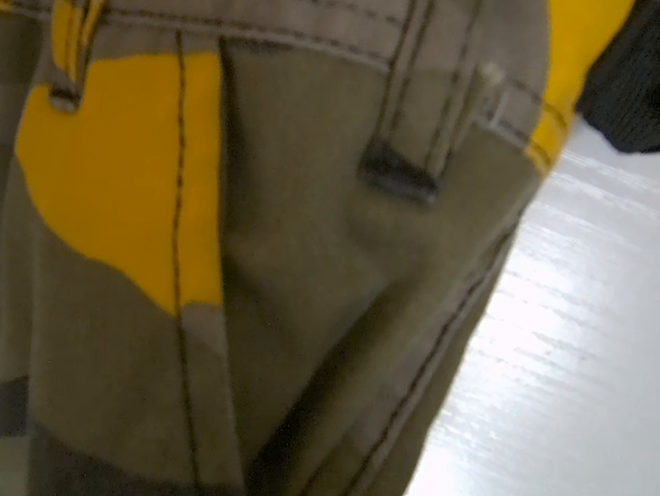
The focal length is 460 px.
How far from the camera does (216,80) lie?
7.6 cm

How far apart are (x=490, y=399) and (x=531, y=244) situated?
0.117 ft

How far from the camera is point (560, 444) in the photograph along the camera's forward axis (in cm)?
11.2

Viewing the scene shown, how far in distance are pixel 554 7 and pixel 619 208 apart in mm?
48

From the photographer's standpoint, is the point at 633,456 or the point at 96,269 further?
the point at 633,456

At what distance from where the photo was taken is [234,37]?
3.02 inches

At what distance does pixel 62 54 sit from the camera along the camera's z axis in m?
0.082

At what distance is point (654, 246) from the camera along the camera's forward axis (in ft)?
0.350

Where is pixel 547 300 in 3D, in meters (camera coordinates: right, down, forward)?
(0.049, 0.012, 0.109)

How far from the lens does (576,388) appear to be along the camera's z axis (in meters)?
0.111

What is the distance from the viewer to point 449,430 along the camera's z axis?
0.370 feet

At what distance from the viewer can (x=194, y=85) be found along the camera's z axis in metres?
0.076

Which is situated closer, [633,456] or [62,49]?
[62,49]

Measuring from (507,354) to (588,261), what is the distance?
2.6cm

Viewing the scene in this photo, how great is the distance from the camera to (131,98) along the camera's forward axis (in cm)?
7.8

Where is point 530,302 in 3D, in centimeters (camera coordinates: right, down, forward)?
(4.6, 1.2, 10.9)

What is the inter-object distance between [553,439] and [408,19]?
95 millimetres

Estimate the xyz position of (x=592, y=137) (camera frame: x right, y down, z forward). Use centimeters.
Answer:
(5.4, -2.1, 10.3)

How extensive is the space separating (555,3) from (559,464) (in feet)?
0.310

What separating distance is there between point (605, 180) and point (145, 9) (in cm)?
9.7
